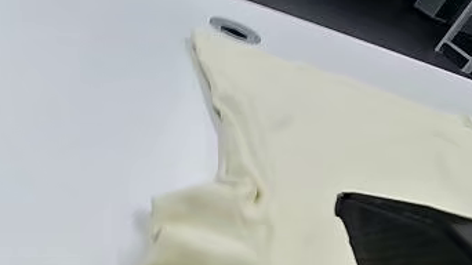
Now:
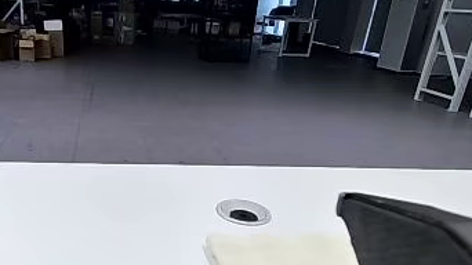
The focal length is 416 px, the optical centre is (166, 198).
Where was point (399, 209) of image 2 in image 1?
on the gripper
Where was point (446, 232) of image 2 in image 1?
on the gripper
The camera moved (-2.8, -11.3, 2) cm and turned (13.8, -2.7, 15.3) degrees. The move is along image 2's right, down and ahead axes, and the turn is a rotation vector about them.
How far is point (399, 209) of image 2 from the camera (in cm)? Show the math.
Same point in image 1: it moves with the camera, so can't triangulate
Depth: about 7.8 cm
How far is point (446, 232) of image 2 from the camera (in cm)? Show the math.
Same point in image 1: it moves with the camera, so can't triangulate
Depth: about 6.5 cm
